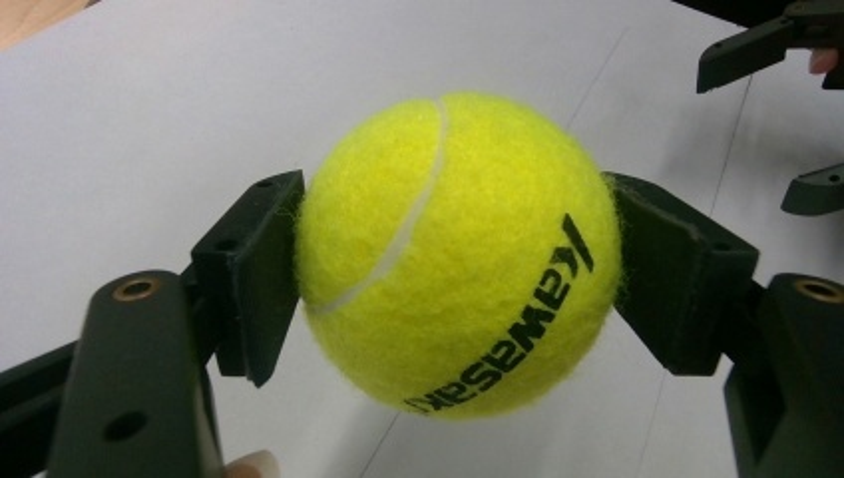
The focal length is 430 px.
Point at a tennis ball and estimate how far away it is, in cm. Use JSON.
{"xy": [458, 243], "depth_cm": 7.0}
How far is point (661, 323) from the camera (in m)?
0.084
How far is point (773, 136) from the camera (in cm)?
28.0
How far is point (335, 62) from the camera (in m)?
0.269
